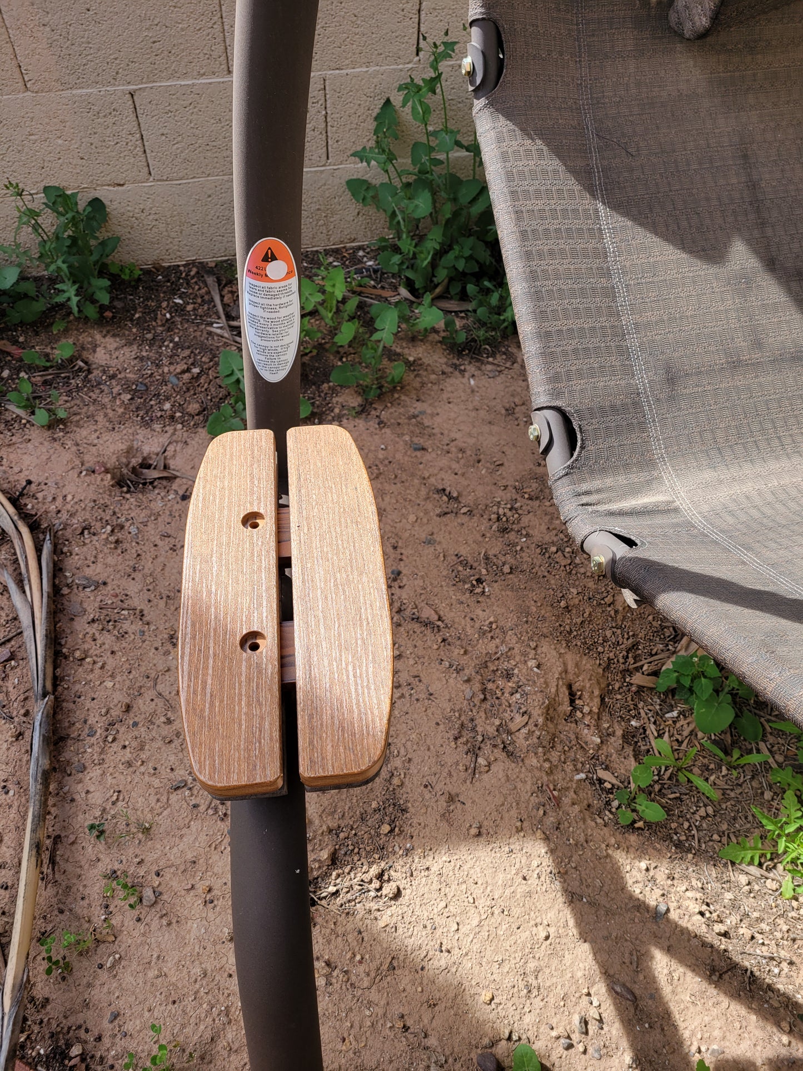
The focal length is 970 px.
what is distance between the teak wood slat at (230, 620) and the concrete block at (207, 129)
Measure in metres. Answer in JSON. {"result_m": 1.28}
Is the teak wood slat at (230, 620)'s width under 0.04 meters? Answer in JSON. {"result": false}
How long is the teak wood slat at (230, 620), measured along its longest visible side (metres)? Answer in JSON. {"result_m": 0.32}
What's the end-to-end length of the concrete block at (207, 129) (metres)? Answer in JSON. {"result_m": 0.34}
